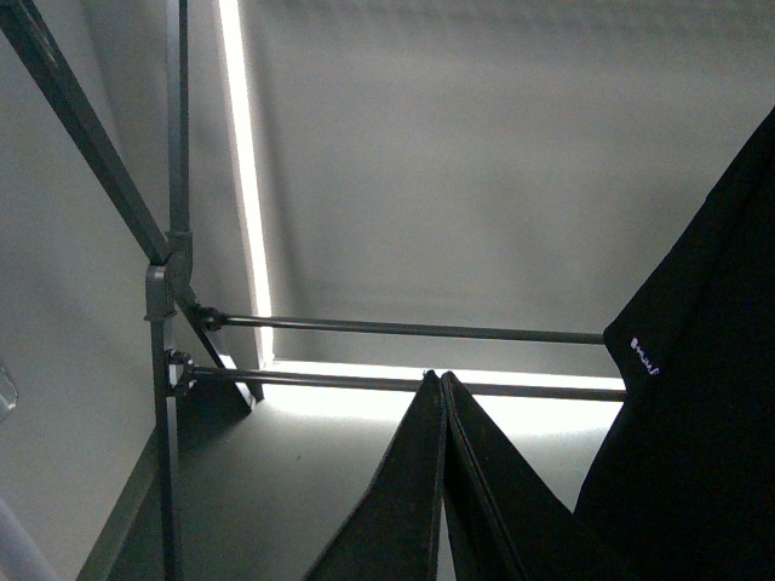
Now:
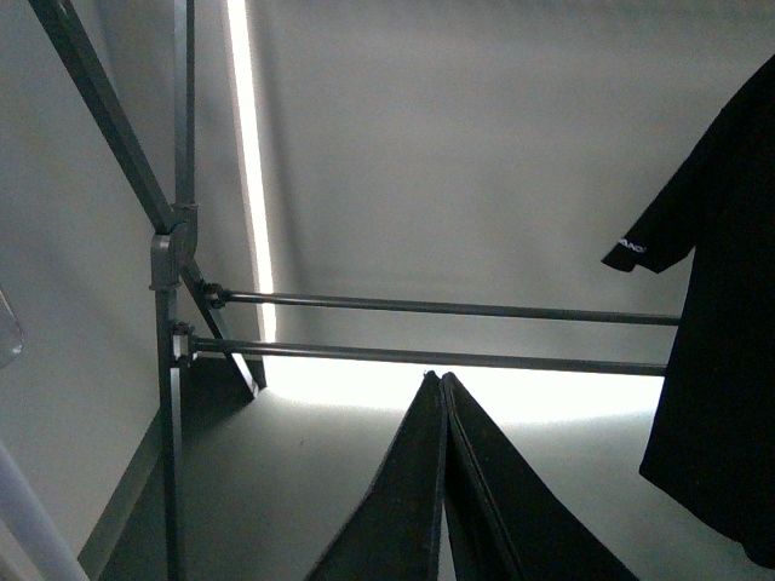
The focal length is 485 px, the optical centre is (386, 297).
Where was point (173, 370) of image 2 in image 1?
[169, 399]
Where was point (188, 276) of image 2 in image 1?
[183, 301]
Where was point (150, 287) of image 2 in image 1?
[145, 318]
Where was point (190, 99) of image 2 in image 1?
[184, 129]
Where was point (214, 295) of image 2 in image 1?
[210, 319]
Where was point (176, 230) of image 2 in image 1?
[170, 260]
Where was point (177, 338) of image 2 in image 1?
[173, 367]
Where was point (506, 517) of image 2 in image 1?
on the gripper
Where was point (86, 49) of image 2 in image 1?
[76, 94]
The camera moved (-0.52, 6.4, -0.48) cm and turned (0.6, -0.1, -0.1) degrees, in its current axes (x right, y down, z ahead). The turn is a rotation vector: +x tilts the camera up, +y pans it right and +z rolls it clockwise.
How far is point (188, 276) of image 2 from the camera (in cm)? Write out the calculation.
In image 1: (183, 301)
Lens distortion: small
With the camera's turn undone = (183, 301) rotated by (-0.6, 0.1, 0.1) degrees = (184, 306)
Parallax in y = 306 - 276 = 30 px
Pixels from centre = 306 - 297 = 9 px
Depth = (focal length * move down - pixels from centre * move ahead) / parallax = (485 * 6.4 - 9 * (-0.48)) / 30 = (3104 - (-4.32)) / 30 = 3108.32 / 30 = 103.6 cm
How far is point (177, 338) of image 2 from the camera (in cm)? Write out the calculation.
In image 1: (173, 367)
Lens distortion: small
With the camera's turn undone = (173, 367) rotated by (-0.6, 0.1, 0.1) degrees = (174, 372)
Parallax in y = 372 - 338 = 34 px
Pixels from centre = 372 - 297 = 75 px
Depth = (focal length * move down - pixels from centre * move ahead) / parallax = (485 * 6.4 - 75 * (-0.48)) / 34 = (3104 - (-36)) / 34 = 3140 / 34 = 92.4 cm
